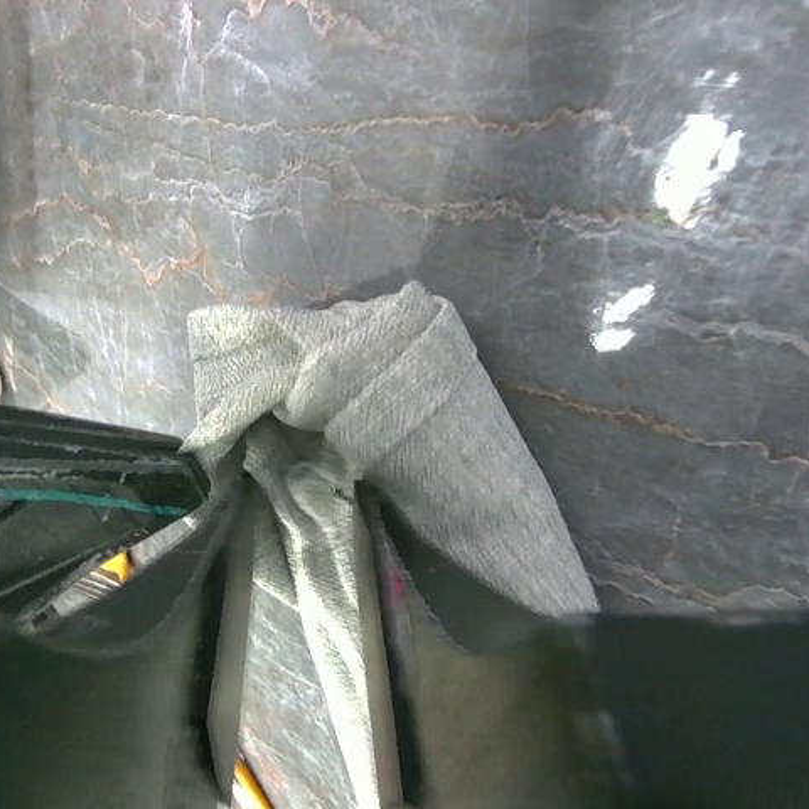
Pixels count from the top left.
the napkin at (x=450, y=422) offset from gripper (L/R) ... Right: 2.7 centimeters.
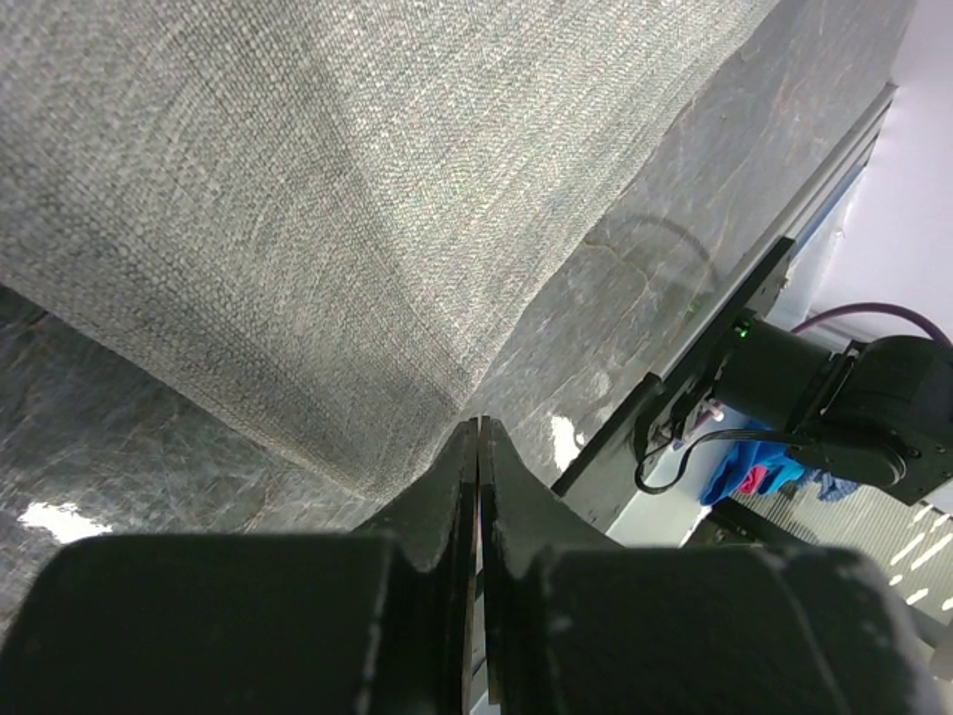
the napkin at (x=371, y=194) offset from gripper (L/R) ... Left: 2.1 centimeters.
